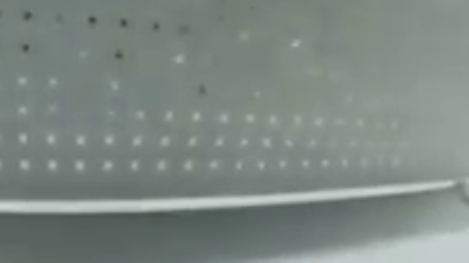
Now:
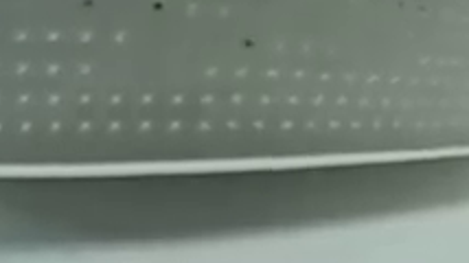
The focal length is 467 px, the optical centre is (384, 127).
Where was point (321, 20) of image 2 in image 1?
[252, 65]
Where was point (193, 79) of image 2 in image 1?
[131, 121]
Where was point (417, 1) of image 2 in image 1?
[346, 44]
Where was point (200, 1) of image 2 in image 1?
[137, 47]
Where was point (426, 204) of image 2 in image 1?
[362, 241]
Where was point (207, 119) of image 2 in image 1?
[147, 160]
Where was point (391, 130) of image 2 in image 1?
[327, 170]
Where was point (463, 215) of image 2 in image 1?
[399, 251]
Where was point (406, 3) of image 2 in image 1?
[335, 46]
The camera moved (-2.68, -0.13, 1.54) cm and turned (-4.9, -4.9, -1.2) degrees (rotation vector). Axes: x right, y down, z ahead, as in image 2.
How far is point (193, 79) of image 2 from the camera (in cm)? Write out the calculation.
In image 1: (131, 121)
Lens distortion: too large to triangulate
Depth by eye ~ 34.5 cm
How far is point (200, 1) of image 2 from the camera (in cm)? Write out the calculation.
In image 1: (137, 47)
Lens distortion: too large to triangulate
Depth by eye ~ 31.1 cm
